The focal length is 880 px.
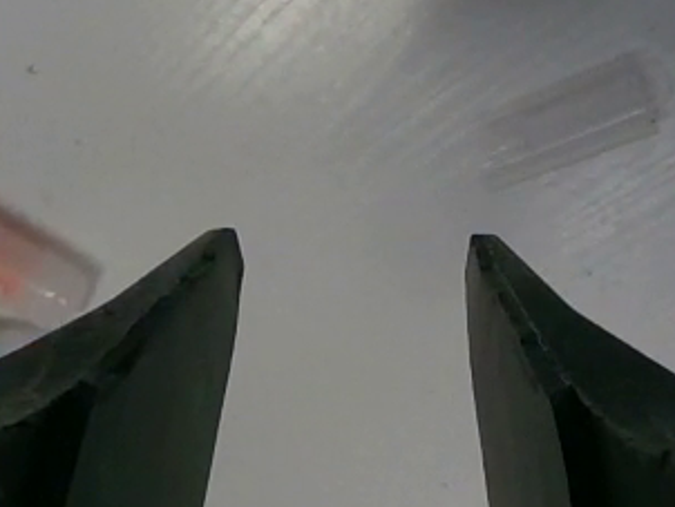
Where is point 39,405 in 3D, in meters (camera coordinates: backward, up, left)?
(-0.082, -0.013, 0.027)

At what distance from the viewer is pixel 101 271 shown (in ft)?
0.863

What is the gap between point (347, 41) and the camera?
0.654 ft

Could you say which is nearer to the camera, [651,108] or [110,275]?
[651,108]

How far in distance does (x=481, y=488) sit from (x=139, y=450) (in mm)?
184

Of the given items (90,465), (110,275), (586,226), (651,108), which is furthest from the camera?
(110,275)

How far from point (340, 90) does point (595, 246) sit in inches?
2.84

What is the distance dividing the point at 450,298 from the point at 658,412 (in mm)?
153

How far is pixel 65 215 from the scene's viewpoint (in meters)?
0.256

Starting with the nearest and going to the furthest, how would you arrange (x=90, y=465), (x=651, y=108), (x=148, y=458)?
1. (x=90, y=465)
2. (x=148, y=458)
3. (x=651, y=108)

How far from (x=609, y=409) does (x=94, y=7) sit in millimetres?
177

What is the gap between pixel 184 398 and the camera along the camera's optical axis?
0.396 feet

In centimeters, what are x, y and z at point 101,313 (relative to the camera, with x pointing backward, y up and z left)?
(-11.1, -0.7, 2.9)

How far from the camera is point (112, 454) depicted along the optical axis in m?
0.092

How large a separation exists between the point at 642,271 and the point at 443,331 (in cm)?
5.6

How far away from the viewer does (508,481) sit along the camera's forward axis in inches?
4.34

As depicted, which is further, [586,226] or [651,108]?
[586,226]

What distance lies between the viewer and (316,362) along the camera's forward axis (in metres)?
0.258

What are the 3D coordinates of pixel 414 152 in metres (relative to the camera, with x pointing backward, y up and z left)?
(-0.211, 0.024, -0.019)

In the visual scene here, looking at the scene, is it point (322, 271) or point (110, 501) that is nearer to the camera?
point (110, 501)

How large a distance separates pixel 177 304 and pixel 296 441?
17.1cm

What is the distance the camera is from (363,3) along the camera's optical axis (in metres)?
0.193

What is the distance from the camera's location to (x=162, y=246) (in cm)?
25.1
